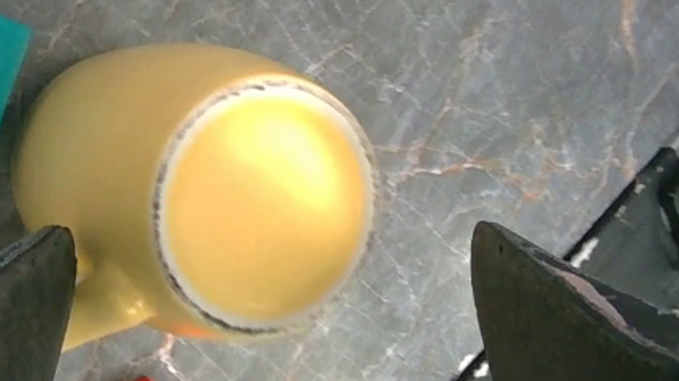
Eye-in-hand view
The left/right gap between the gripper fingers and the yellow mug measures 0.6 in to the left.
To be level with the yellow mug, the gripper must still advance 0.2 in.
